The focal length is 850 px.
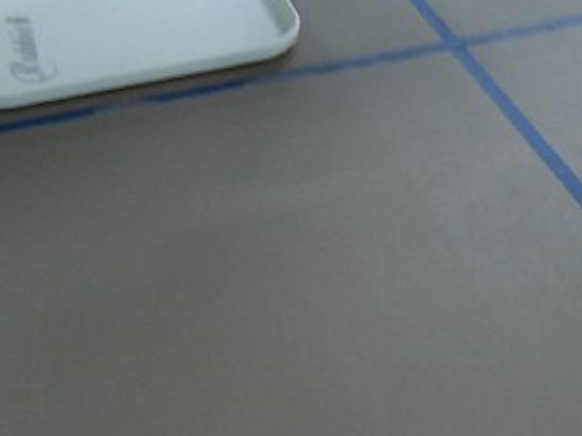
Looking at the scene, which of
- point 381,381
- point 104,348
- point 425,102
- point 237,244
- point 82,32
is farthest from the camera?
point 82,32

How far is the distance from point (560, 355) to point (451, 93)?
209 millimetres

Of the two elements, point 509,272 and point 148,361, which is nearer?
point 148,361

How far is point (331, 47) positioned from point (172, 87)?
0.354 feet

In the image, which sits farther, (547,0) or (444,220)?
(547,0)

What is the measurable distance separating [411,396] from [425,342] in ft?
0.10

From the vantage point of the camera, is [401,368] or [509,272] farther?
[509,272]

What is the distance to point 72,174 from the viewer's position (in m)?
0.48

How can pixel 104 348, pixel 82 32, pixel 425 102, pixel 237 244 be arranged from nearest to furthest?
pixel 104 348 → pixel 237 244 → pixel 425 102 → pixel 82 32

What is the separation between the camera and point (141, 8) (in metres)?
0.61

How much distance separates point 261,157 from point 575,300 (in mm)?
189

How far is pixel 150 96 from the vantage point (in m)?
0.53

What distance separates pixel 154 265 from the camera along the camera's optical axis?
16.49 inches

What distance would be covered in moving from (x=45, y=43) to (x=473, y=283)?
0.34 meters

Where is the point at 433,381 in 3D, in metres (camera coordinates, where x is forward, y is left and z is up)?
(0.355, -0.060, -0.069)

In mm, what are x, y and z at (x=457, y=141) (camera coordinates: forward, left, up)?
(484, -94, 43)

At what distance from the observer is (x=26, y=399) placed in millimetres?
361

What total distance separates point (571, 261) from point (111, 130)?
269 mm

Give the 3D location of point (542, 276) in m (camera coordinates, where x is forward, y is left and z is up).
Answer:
(0.400, -0.120, -0.028)

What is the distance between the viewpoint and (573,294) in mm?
389

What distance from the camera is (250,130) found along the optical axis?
501mm

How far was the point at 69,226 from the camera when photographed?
44.3 cm

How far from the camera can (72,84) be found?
0.53 m
